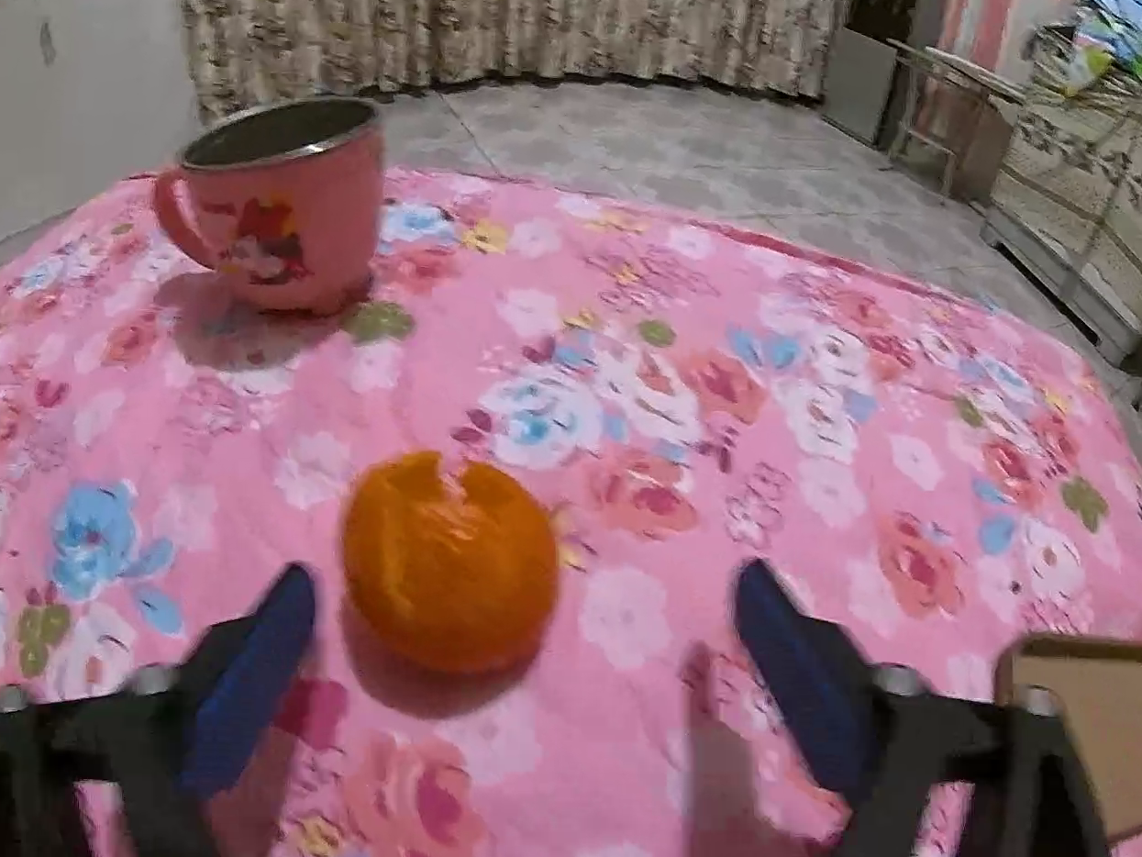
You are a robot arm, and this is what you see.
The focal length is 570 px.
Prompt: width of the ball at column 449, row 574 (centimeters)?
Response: Just about 4.4 cm.

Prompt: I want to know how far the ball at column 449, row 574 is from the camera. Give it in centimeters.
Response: Somewhere near 9.9 cm.

